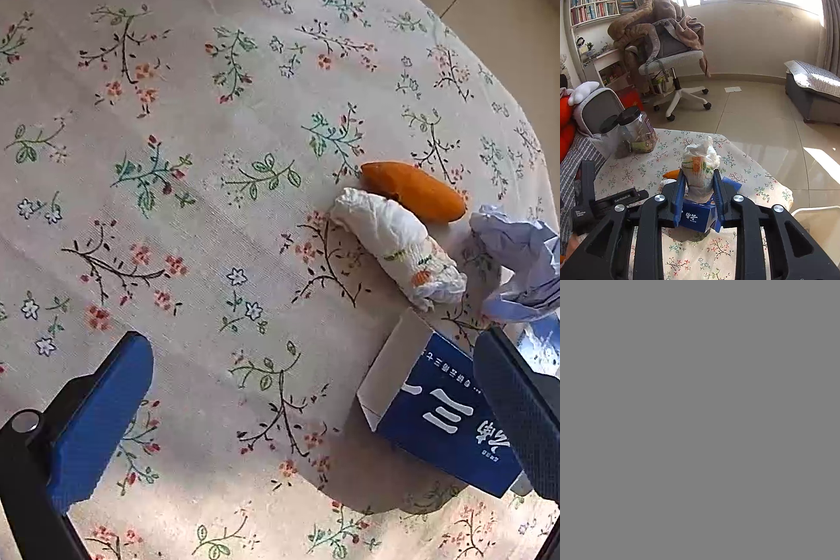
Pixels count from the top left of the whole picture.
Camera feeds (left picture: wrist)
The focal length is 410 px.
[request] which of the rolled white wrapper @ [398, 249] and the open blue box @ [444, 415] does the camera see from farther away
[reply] rolled white wrapper
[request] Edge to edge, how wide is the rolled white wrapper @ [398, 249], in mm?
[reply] 32
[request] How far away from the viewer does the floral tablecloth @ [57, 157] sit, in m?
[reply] 0.171
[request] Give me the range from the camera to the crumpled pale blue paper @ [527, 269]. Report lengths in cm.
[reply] 22.0
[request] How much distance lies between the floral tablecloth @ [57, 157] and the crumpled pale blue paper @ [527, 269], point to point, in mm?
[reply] 266
